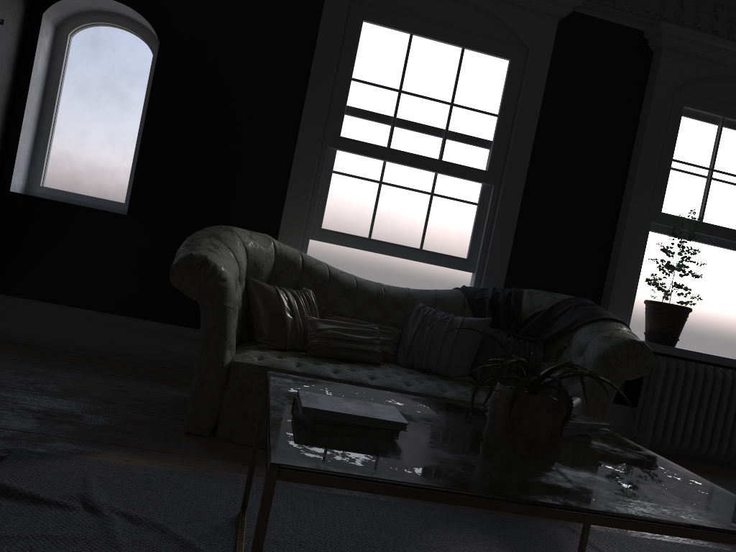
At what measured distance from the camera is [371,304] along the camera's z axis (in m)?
4.42

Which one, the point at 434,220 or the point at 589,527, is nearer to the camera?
the point at 589,527

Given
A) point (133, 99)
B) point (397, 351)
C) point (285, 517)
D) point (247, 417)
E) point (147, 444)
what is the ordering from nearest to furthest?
point (285, 517)
point (147, 444)
point (247, 417)
point (397, 351)
point (133, 99)

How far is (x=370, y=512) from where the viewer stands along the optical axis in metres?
2.73

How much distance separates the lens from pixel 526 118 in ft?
16.7

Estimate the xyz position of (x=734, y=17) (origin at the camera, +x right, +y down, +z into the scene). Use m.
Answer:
(3.12, -2.31, 5.43)

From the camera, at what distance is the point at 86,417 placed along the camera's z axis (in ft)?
10.7

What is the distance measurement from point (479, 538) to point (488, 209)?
3022mm

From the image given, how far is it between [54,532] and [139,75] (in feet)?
13.1

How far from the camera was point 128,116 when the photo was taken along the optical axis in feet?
16.6

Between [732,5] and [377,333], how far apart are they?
4.23 m

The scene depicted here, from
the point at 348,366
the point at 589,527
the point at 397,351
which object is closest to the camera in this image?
the point at 589,527

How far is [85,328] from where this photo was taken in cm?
476

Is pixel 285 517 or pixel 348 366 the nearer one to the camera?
pixel 285 517

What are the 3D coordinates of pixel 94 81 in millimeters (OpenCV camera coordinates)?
(-2152, -1630, 5014)

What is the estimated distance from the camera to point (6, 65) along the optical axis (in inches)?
174

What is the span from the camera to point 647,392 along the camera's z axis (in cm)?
528

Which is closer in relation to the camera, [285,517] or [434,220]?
[285,517]

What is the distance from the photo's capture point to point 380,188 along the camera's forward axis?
504cm

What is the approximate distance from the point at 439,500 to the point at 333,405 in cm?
49

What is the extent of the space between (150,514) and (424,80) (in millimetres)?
3852

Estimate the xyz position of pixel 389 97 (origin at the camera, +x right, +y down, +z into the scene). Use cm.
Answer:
(17, -149, 497)

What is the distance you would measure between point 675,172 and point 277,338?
373 centimetres
